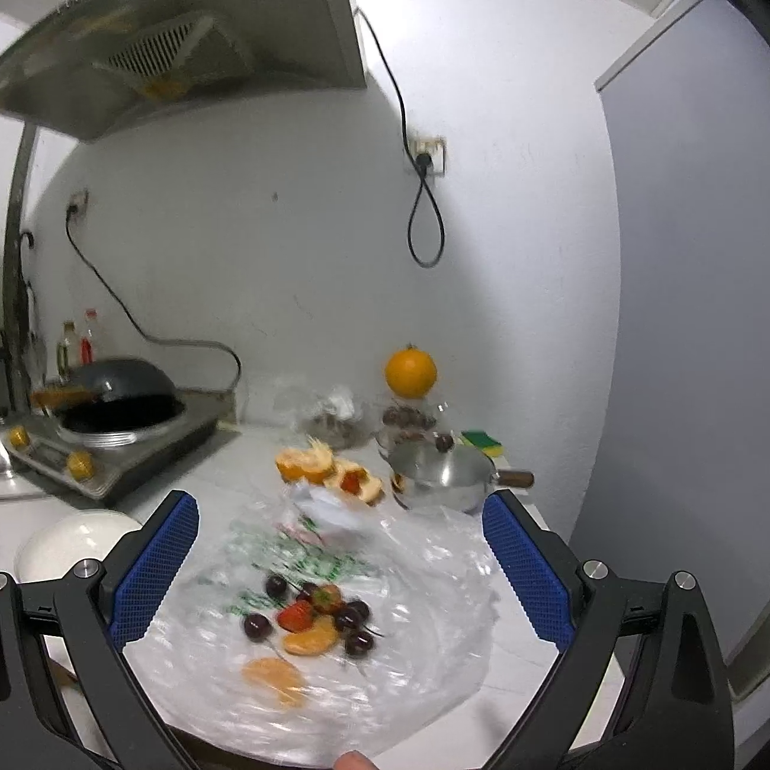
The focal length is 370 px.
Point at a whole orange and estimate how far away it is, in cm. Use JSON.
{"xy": [409, 370], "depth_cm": 63.3}
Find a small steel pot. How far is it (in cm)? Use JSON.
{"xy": [465, 477], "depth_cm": 53.1}
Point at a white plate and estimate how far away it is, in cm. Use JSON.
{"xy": [83, 536], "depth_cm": 36.4}
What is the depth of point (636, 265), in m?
0.548
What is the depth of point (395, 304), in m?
0.760
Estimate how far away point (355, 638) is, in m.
0.266
